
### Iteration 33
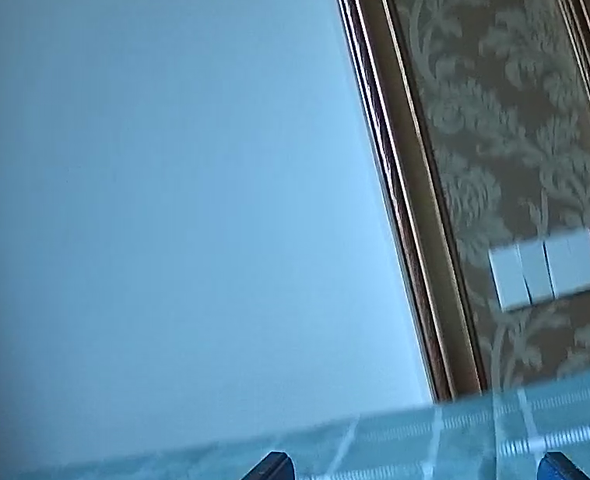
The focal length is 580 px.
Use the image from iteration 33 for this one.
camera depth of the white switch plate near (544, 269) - 82 centimetres
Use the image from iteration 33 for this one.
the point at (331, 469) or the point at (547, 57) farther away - the point at (547, 57)

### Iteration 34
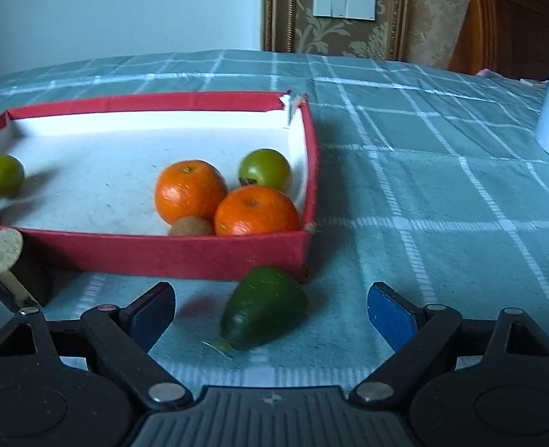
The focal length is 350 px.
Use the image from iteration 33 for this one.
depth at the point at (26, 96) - 98 centimetres
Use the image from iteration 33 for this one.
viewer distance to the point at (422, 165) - 84 centimetres
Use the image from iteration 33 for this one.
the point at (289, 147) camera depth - 93 centimetres
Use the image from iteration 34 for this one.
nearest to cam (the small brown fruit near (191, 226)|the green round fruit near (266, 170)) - the small brown fruit
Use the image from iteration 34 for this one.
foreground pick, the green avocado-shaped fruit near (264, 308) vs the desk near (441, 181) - the green avocado-shaped fruit
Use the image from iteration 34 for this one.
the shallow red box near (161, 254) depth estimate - 16 centimetres
